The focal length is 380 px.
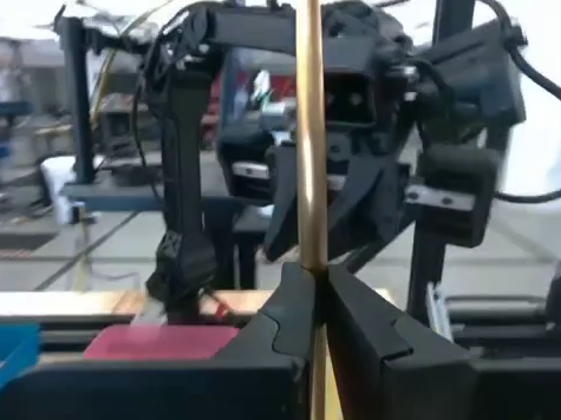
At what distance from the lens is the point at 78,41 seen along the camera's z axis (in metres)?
0.903

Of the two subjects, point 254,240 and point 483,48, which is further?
point 254,240

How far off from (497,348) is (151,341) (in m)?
0.501

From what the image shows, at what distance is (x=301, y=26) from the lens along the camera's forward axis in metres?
0.106

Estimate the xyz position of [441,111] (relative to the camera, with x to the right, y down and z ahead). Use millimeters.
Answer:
(117, -72, 276)

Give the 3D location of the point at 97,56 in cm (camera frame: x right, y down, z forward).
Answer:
(-45.2, -38.0, 94.5)

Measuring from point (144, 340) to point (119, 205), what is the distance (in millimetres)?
498

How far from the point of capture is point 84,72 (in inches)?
36.57

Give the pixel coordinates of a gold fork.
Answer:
(310, 138)

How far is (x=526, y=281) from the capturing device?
263.4 cm

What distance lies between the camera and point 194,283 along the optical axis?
54.2cm

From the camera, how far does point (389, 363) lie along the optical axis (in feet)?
0.186

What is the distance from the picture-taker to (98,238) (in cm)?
328.2

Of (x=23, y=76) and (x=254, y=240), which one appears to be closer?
(x=254, y=240)

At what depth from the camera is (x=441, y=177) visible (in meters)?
0.227

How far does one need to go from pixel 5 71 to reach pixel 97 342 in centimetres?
515.2

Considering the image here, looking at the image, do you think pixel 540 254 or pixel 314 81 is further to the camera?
pixel 540 254

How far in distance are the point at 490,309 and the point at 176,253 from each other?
523 millimetres
